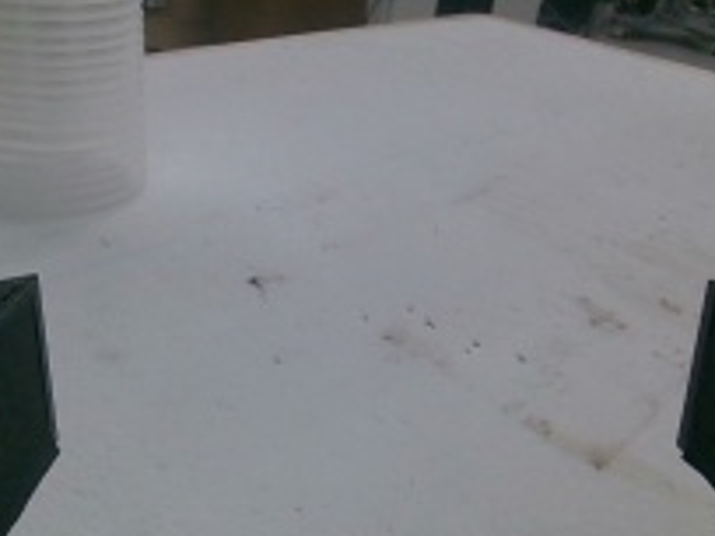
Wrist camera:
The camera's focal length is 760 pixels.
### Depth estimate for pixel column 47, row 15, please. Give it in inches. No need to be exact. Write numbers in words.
Nine inches.

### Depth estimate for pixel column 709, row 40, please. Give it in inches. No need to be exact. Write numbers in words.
One hundred sixty-one inches.

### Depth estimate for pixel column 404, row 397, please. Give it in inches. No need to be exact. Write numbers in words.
Eight inches.

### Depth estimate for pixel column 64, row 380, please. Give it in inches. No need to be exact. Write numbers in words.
Eight inches.

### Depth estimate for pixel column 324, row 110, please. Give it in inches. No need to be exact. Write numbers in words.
Seventeen inches.

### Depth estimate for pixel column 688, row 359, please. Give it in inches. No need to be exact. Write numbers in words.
Ten inches.

